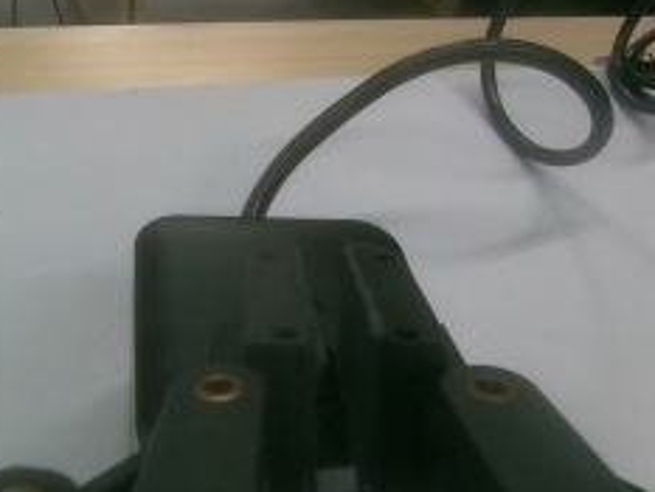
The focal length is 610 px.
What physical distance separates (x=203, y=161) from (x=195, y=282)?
14.7 cm

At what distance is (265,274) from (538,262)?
0.173 meters

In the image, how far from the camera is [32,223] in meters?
0.195

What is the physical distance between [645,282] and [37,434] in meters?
0.223

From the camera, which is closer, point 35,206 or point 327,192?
point 35,206

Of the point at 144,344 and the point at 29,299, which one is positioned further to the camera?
the point at 29,299

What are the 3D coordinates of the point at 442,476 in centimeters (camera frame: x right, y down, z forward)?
(1.4, 2.8, 7.5)

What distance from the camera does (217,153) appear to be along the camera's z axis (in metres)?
0.243

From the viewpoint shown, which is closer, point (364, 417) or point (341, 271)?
point (364, 417)

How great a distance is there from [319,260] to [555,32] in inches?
16.40

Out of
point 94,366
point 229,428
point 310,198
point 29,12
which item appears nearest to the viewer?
point 229,428

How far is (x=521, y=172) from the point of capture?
0.936ft

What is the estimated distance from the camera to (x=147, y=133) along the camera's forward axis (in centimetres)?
24.1

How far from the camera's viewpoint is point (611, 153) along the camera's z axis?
12.49 inches

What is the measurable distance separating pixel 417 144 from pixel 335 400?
20.5 centimetres

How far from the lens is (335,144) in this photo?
267 millimetres

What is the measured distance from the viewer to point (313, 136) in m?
0.195

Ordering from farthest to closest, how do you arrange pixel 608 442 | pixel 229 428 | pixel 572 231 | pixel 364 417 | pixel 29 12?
1. pixel 29 12
2. pixel 572 231
3. pixel 608 442
4. pixel 364 417
5. pixel 229 428

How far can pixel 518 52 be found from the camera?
200mm

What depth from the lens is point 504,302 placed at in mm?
223

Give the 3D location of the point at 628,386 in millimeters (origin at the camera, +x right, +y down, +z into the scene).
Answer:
(97, 46, 208)

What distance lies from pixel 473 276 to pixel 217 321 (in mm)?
153

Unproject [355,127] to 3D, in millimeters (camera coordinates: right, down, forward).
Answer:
(12, -53, 280)
